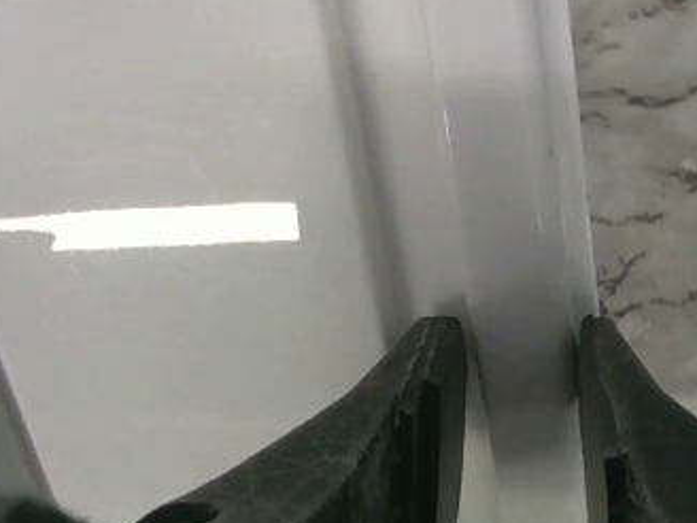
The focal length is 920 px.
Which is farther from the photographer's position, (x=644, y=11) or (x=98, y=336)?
(x=98, y=336)

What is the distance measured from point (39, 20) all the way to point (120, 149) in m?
0.022

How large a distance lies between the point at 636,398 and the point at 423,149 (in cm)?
6.1

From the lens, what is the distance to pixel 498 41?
0.138 m

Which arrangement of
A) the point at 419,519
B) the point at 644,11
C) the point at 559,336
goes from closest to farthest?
the point at 419,519 < the point at 644,11 < the point at 559,336

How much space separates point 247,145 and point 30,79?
0.108 ft

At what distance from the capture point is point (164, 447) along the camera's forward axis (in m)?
0.176

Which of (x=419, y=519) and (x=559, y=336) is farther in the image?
(x=559, y=336)

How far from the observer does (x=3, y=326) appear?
0.169 meters

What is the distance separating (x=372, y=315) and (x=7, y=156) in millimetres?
62

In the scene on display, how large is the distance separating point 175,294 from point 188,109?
0.032 meters

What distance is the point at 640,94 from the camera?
0.463ft

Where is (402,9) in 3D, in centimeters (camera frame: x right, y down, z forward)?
(0.8, -3.8, 13.9)

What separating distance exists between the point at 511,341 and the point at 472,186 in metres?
0.029

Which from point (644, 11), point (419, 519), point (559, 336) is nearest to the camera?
point (419, 519)

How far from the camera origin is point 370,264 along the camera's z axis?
0.514ft

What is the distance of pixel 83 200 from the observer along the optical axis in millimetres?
158

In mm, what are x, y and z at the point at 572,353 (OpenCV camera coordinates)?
(39, 16, 157)

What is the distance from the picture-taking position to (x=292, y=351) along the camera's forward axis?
16.5 centimetres

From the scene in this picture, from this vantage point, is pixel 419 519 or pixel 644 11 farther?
pixel 644 11

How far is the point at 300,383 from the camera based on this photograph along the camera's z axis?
0.167 meters

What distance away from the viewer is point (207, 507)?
8.0 cm

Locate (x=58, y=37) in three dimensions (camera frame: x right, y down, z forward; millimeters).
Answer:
(-42, -34, 148)
